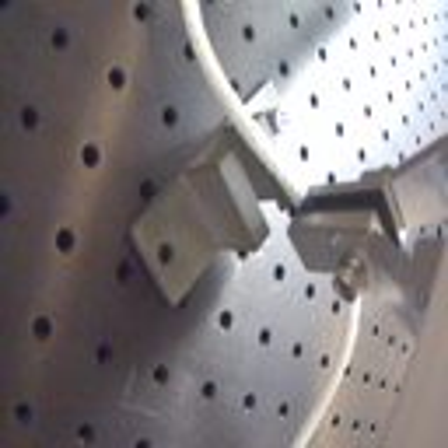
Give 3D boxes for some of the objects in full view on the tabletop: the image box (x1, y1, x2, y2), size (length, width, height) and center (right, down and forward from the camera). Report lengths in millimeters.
1. gray metal bracket: [130, 150, 266, 308], [35, 30, 29], [-10, 3, 135] mm

